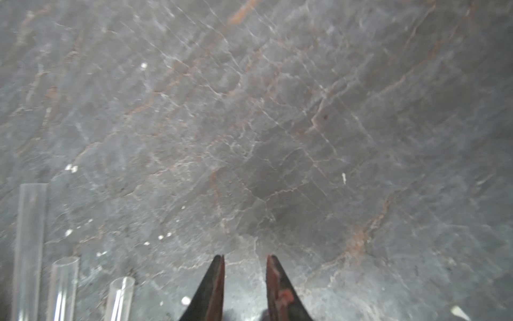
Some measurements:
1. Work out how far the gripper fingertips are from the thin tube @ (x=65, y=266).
17.0 cm.
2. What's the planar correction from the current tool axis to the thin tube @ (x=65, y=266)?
Left: 15.6 cm, down: 5.6 cm.
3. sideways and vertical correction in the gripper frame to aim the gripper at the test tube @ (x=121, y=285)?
Left: 9.8 cm, down: 5.6 cm.
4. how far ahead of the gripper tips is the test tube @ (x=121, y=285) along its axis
2.1 cm.
